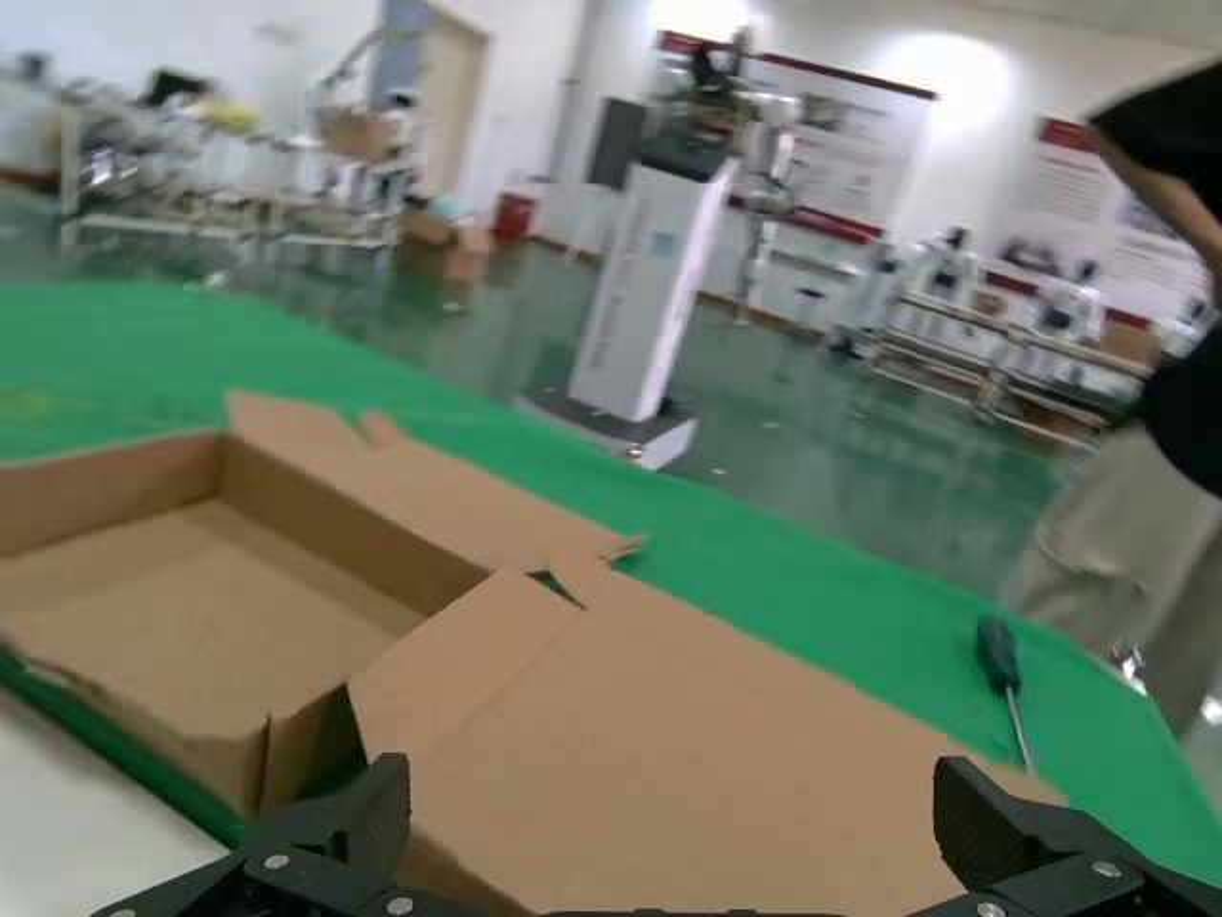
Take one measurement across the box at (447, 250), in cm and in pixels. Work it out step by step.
True size ≈ 64.0 cm
Endpoints: (402, 238), (485, 260)
Apparent size = √((485 − 402)² + (260 − 238)²) = 86 px
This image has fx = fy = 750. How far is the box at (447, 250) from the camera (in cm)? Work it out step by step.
Distance from the camera = focal length × true size / apparent size = 750 × 64.0 / 86 = 558.1 cm
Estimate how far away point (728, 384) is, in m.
4.729
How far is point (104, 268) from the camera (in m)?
3.615
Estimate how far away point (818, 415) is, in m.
4.648
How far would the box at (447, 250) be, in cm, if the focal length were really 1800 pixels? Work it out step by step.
Distance from the camera = focal length × true size / apparent size = 1800 × 64.0 / 86 = 1339.5 cm
